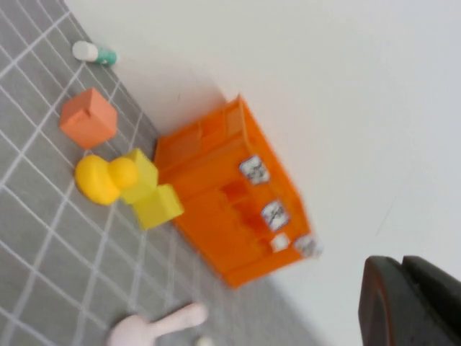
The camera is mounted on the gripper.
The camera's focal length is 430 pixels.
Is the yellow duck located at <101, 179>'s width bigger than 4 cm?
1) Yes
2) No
1
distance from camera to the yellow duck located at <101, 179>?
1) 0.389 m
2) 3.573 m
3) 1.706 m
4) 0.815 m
1
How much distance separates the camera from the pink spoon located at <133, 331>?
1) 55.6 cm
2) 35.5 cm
2
